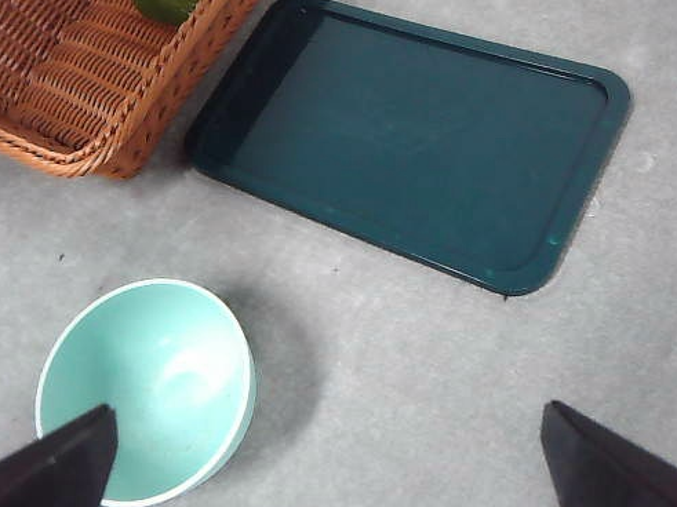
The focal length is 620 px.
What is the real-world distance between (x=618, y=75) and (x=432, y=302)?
19.2 centimetres

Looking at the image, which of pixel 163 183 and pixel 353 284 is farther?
pixel 163 183

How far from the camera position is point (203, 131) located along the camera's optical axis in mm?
452

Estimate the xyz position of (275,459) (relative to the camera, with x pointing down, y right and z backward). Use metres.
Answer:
(0.117, -0.036, -0.349)

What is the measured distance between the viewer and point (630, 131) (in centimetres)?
38.8

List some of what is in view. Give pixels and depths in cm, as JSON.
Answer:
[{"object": "black tray", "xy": [408, 138], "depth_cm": 41.5}]

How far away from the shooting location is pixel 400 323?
1.203 feet

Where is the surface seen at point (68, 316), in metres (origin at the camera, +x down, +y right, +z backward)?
(0.042, -0.181, -0.415)

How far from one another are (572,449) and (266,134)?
1.200ft

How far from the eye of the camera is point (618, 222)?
0.365 m

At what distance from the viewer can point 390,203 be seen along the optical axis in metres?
0.397

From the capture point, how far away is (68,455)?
0.101 meters

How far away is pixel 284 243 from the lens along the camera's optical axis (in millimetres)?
405

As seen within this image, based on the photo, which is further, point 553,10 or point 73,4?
point 73,4

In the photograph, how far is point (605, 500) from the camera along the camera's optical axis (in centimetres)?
9.8

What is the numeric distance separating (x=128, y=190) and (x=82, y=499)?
1.213 ft

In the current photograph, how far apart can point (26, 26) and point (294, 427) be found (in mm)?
384

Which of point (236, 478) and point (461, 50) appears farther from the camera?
point (461, 50)
